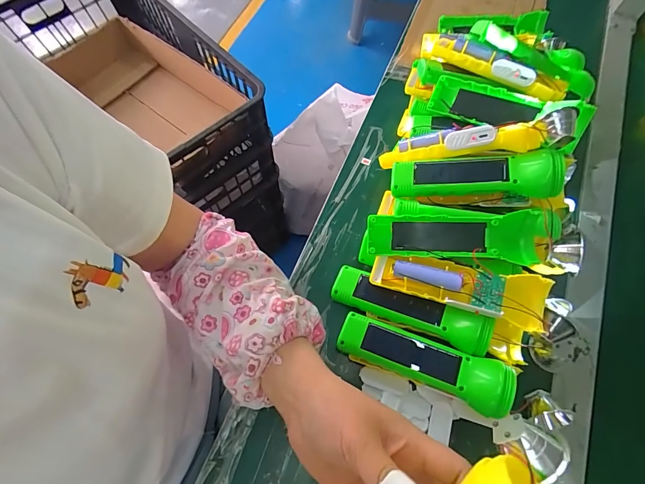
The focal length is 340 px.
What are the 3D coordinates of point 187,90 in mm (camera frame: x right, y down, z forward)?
(-316, -355, 808)

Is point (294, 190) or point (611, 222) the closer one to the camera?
point (611, 222)

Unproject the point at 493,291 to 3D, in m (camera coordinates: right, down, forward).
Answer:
(0.158, 0.046, 0.317)

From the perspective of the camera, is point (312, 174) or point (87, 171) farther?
point (312, 174)

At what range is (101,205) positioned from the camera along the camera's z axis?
228 millimetres

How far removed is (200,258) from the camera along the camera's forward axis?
33.8 cm

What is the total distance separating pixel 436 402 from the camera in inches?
13.46

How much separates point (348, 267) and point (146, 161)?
8.78 inches

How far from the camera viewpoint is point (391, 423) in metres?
0.232

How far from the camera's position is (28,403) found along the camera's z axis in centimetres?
18.3

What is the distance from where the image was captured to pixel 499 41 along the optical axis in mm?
381

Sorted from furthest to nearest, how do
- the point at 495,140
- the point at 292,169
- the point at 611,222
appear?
the point at 292,169 > the point at 611,222 > the point at 495,140

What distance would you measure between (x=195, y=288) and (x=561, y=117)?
1.222 ft

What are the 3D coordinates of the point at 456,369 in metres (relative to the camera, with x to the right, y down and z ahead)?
(0.125, 0.119, 0.322)

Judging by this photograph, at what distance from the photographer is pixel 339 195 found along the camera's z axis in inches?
17.58

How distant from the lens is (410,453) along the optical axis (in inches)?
8.90

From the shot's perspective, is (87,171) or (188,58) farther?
(188,58)

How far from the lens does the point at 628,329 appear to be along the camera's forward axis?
40.3 centimetres

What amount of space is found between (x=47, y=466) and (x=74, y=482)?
2.3 cm

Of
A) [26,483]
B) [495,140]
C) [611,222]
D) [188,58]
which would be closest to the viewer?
[26,483]

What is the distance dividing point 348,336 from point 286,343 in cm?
8.4

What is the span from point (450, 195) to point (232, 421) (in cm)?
32.6

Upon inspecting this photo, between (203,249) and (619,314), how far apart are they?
1.561 feet
